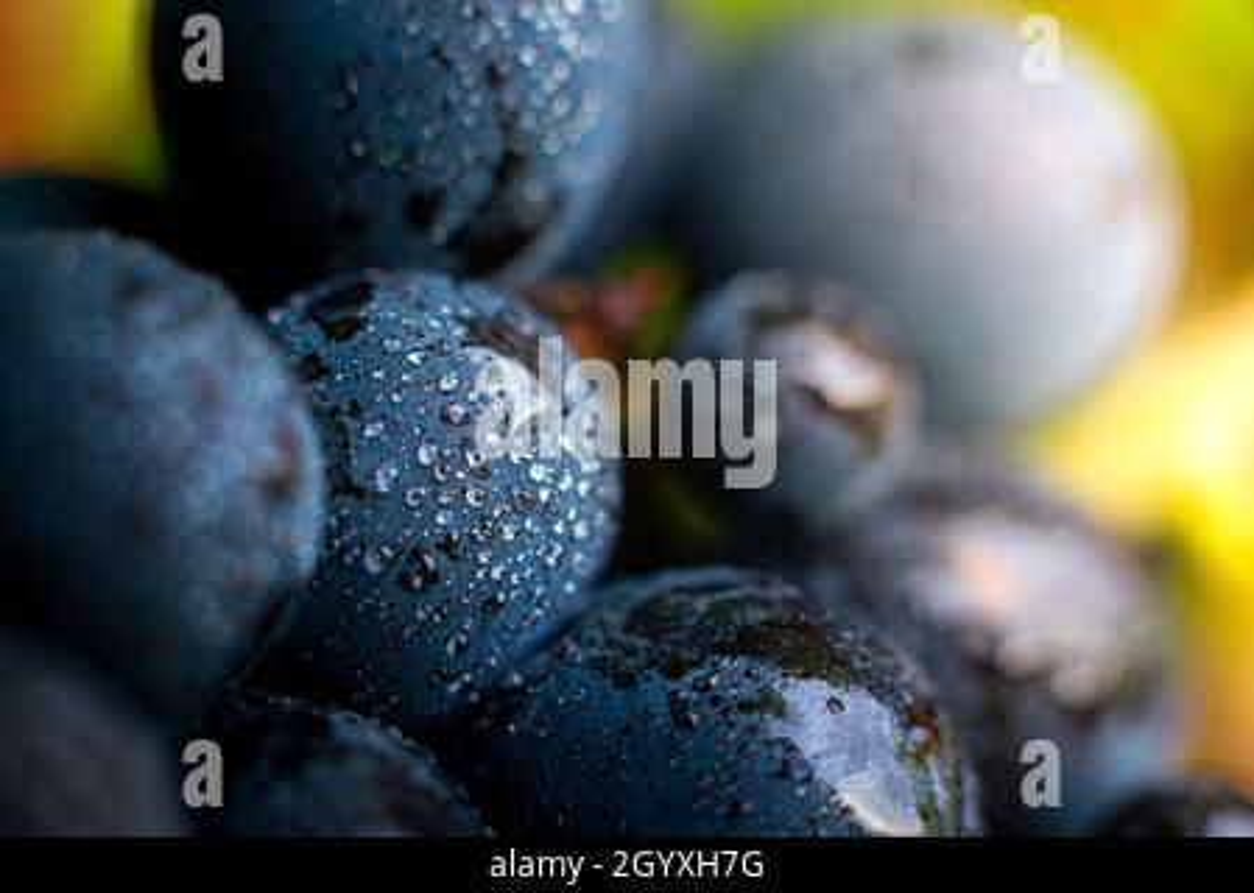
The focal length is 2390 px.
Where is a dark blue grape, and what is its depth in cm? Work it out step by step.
Location: (716, 726)
Endpoints: (459, 726), (950, 732)
Apparent size = √((950 − 459)² + (732 − 726)²) = 491 px
Actual size ≈ 1.5 cm
Distance = focal length × actual size / apparent size = 2390 × 1.5 / 491 = 7.3 cm
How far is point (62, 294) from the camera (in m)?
0.07
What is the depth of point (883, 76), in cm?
10.7
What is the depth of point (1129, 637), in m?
0.10
